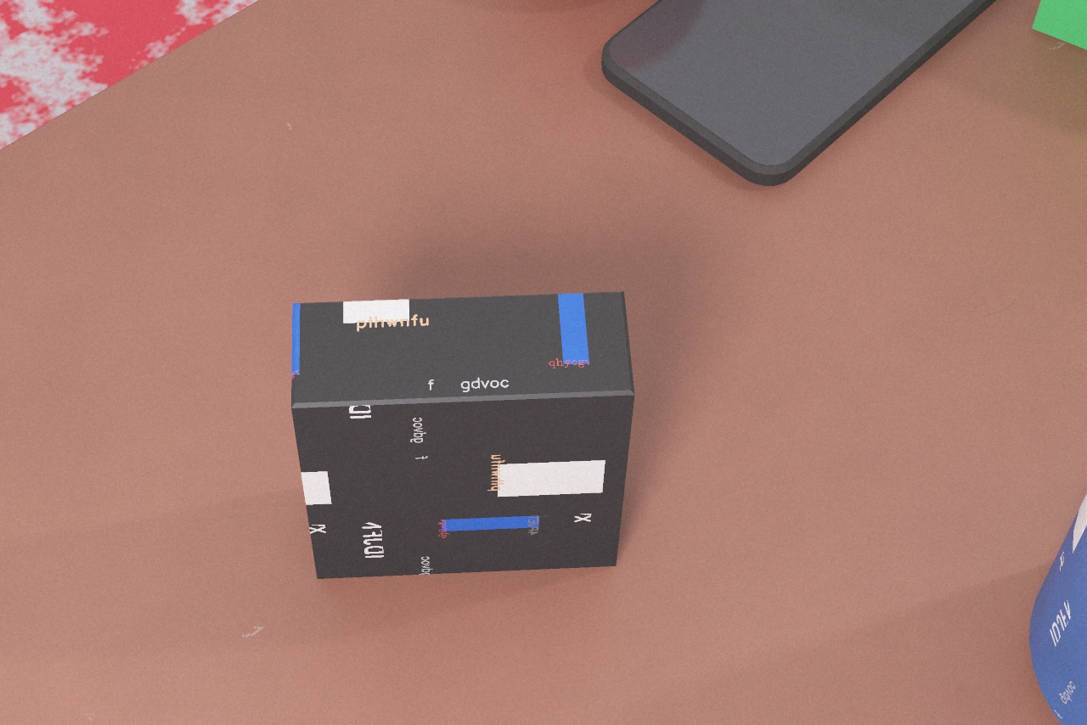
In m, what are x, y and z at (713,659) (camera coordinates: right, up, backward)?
(0.041, -0.072, -0.488)

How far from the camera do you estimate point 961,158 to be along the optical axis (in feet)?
1.90

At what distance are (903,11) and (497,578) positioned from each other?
0.732ft

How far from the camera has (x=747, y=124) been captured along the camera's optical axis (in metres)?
0.57

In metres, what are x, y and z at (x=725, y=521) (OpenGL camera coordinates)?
(0.046, -0.041, -0.510)

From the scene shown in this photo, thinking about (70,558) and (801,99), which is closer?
(70,558)

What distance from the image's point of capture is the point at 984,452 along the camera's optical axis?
52.3 centimetres

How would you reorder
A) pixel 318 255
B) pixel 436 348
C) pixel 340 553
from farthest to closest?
1. pixel 318 255
2. pixel 340 553
3. pixel 436 348

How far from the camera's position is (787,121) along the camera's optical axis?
57.4 cm

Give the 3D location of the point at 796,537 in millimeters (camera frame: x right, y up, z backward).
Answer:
(64, -44, -507)

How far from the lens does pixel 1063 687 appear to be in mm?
465

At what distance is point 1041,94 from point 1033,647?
0.19 m

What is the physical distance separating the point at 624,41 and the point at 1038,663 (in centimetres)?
22.2

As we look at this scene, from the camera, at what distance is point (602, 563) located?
0.50 m

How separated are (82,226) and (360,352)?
15.2cm

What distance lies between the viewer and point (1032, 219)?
0.57m

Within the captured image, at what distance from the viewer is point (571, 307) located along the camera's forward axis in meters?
0.45

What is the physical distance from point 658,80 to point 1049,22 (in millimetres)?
122

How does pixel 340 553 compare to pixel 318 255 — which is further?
pixel 318 255

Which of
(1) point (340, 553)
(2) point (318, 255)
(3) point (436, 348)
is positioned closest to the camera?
(3) point (436, 348)

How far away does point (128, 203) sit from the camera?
0.56 m

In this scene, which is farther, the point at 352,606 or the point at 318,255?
the point at 318,255
